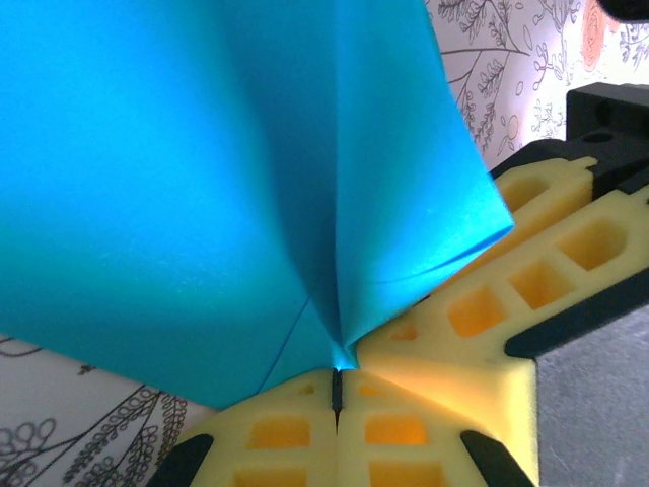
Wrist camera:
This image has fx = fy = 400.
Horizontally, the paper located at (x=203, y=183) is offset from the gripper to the left.
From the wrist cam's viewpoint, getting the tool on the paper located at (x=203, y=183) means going up.
